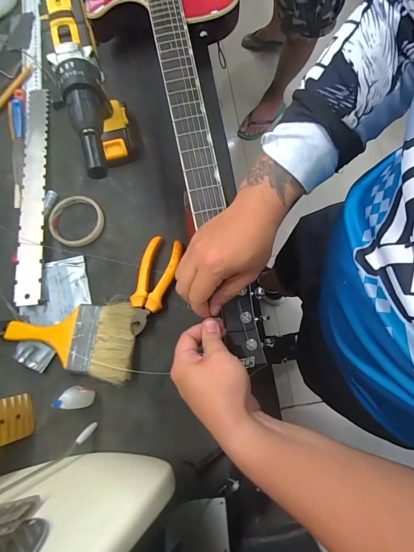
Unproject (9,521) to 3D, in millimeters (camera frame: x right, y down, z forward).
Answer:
(-177, 220, 273)

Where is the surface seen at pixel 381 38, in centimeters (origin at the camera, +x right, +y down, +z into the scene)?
(14.3, -19.5, 25.0)

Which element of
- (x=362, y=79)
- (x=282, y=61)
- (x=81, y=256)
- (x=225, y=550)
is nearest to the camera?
(x=362, y=79)

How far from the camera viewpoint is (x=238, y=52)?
60.63 inches

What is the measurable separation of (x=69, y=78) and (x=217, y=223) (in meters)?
0.23

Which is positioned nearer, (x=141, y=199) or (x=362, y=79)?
(x=362, y=79)

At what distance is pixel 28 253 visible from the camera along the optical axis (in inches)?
18.61

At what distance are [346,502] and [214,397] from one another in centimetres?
11.7

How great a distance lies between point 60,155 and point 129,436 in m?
0.47

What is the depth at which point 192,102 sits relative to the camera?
435 millimetres

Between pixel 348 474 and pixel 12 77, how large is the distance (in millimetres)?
803

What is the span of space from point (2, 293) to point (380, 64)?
55.4 cm

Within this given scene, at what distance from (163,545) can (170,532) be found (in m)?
0.02

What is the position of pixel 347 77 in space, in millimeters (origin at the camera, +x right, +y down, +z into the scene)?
(121, -171, 263)

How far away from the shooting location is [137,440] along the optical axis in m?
0.41

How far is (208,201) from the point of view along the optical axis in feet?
1.30

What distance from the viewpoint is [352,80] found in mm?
263

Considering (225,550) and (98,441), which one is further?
(98,441)

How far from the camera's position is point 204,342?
32.7 centimetres

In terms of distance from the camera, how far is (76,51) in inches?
13.20

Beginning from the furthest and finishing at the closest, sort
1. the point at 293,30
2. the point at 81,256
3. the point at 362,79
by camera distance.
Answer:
1. the point at 293,30
2. the point at 81,256
3. the point at 362,79

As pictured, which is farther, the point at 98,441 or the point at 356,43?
the point at 98,441

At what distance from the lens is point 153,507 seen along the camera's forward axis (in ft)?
0.88
